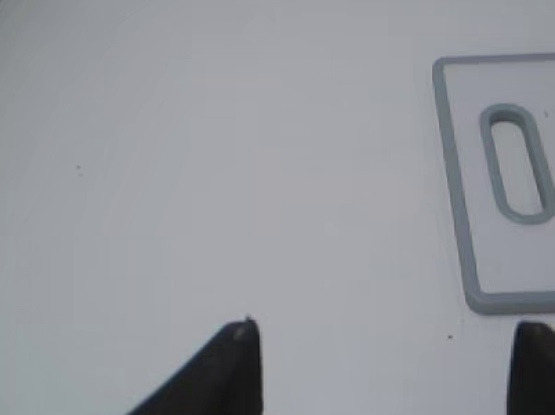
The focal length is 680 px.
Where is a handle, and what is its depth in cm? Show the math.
Pixel: (511, 113)
Edges: (489, 171), (544, 157)
Apparent span = √((544 − 489)² + (171 − 157)²) = 57 px
Actual span ≈ 3.9 cm
Distance from the camera = focal length × actual span / apparent span = 680 × 3.9 / 57 = 46.5 cm
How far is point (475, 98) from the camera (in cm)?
50.6
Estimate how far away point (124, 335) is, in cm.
38.6
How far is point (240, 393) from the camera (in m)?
0.104
